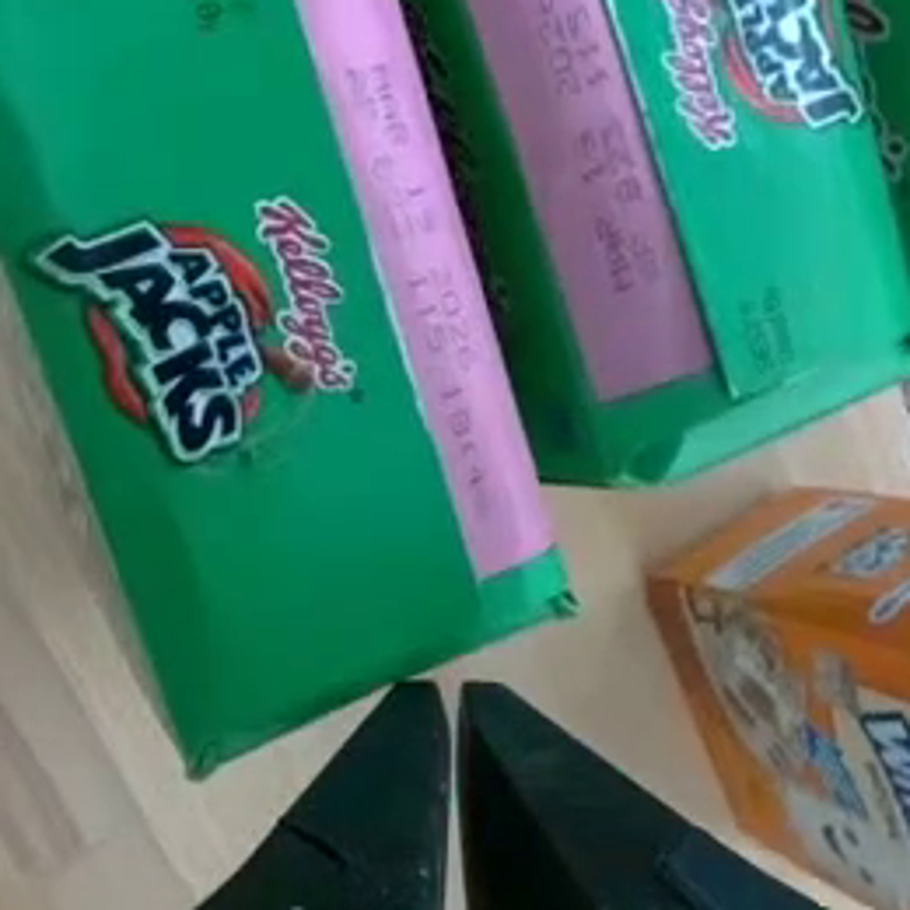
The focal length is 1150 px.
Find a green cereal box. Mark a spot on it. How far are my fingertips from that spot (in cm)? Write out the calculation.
Where the fingertips would meet: at (470, 752), depth ~ 10.9 cm
Green cereal box: at (173, 64), depth ~ 9.1 cm
Ahead = object depth - fingertip depth = 9.1 - 10.9 = -1.8 cm
Right of the fingertips ~ -2.5 cm
Down from the fingertips ~ -5.8 cm
Straight-line distance = sqrt(ahead**2 + right**2 + down**2) = sqrt((-1.8)**2 + (-2.5)**2 + (-5.8)**2) = 6.6 cm
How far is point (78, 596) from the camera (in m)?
0.22
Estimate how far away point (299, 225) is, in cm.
9.5
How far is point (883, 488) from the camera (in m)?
0.26
